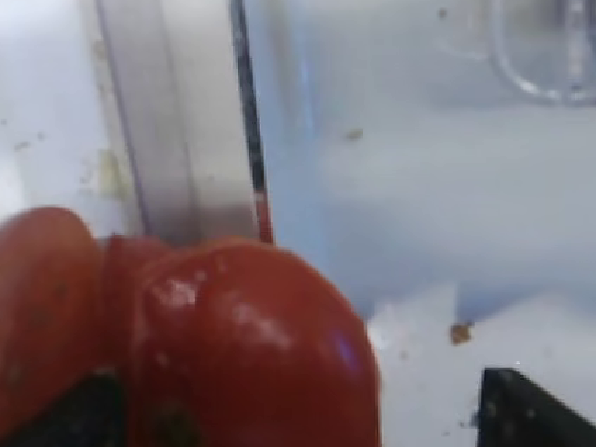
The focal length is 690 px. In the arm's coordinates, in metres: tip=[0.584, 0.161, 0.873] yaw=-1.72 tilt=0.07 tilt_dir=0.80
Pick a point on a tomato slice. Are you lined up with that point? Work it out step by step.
Tomato slice: at (249, 364)
Spot straight below the gripper: (303, 419)
Offset right in the picture ≈ -0.008 m
Offset up in the picture ≈ 0.014 m
Picture right, in the arm's axes = (cos(yaw), sin(yaw)) = (cos(-1.72), sin(-1.72)) = (-0.149, -0.989)
Picture up, in the arm's axes = (-sin(yaw), cos(yaw)) = (0.989, -0.149)
Move = offset right × picture right + offset up × picture up = -0.008 × (-0.149, -0.989) + 0.014 × (0.989, -0.149) = (0.015, 0.006) m
Goal = tip + move = (0.584, 0.161) + (0.015, 0.006) = (0.599, 0.167) m
Distance to move = √(0.015² + 0.006²) = 0.016 m
Lined up (within 0.02 m)? 0.016 < 0.02, so yes
